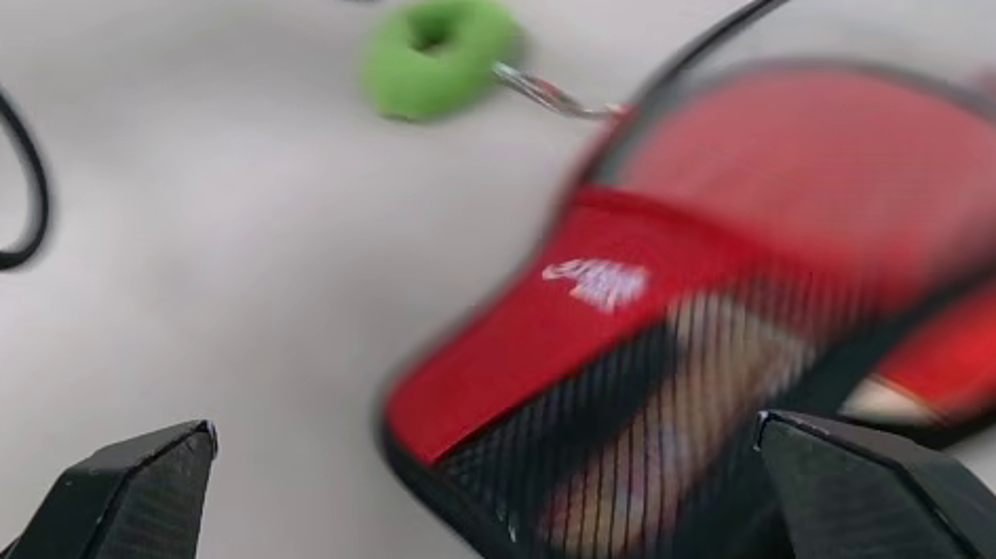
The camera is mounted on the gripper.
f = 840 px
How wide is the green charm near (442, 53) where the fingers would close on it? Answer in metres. 0.075 metres
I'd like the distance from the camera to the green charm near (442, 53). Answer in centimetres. 35.3 centimetres
